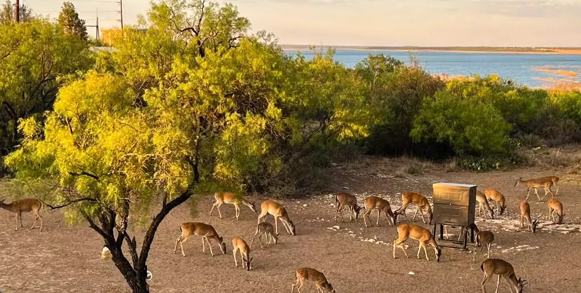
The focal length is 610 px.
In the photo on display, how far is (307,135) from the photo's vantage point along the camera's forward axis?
26331 mm

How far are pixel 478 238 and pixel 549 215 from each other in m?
4.82

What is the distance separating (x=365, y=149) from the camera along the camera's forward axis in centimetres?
3407

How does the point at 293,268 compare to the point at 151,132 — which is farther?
the point at 293,268

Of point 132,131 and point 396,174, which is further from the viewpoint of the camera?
point 396,174

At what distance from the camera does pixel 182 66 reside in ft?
47.5

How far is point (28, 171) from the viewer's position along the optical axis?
11040 mm

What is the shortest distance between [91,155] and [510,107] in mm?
36378

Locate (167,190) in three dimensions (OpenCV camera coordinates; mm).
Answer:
(-2106, 751, 10546)

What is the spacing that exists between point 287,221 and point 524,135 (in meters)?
27.0

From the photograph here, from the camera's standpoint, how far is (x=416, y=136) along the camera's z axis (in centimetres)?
3188

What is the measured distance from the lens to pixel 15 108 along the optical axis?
85.9ft

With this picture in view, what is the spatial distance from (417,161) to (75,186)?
23040 mm

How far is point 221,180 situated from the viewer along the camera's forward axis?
1139 cm

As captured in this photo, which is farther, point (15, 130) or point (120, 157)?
point (15, 130)

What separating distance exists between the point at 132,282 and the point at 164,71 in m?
6.37

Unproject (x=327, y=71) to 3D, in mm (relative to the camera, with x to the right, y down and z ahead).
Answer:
(1895, -3818, 31234)

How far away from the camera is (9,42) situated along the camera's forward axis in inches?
967

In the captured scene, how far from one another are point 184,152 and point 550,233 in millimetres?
12164

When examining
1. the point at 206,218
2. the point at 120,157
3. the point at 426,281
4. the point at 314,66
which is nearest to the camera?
the point at 120,157

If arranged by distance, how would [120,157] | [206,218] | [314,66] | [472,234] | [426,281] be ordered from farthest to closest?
[314,66]
[206,218]
[472,234]
[426,281]
[120,157]

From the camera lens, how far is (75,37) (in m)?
28.5

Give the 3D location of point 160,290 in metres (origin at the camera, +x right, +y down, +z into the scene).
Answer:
(-2.71, 3.00, 12.83)
